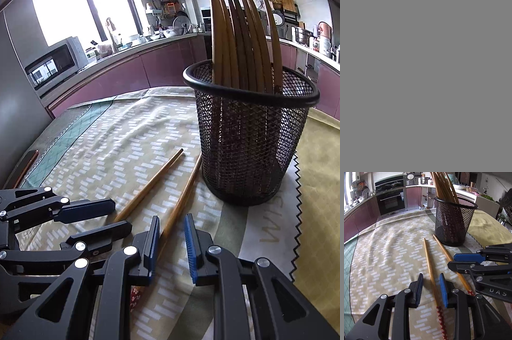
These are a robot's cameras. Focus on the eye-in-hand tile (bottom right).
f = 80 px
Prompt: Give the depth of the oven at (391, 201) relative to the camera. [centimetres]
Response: 165.6 cm.

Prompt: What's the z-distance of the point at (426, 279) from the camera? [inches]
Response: 5.1 in.

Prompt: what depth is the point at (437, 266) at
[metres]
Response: 0.144 m.

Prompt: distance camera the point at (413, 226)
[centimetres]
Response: 21.8 cm.

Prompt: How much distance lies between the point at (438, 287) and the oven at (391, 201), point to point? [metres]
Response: 2.410 m.

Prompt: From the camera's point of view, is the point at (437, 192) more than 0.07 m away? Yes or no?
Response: Yes.

